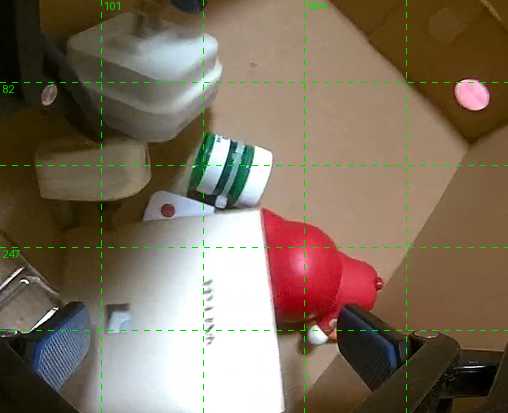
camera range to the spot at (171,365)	16.4 centimetres.
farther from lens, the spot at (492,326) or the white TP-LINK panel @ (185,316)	The white TP-LINK panel @ (185,316).
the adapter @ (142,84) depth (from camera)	16.5 centimetres.
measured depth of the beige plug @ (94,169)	17.4 centimetres.
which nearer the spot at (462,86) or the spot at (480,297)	The spot at (480,297).
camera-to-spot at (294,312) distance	19.4 centimetres.
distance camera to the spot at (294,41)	27.9 centimetres.
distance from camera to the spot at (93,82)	16.8 centimetres.
